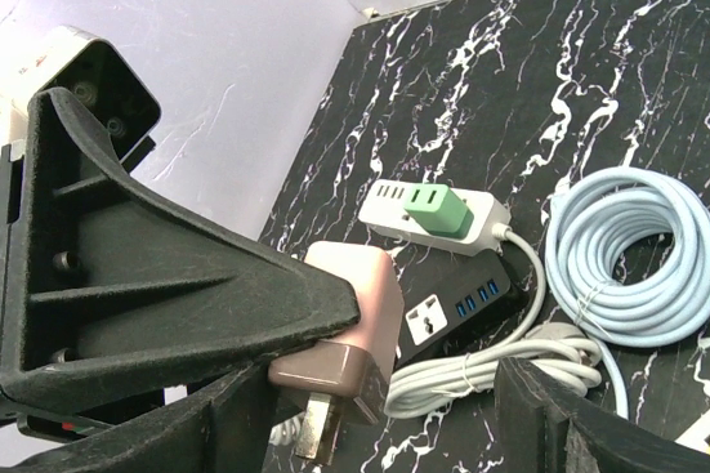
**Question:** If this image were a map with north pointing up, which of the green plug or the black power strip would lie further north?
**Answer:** The green plug

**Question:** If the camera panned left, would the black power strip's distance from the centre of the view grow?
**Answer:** Yes

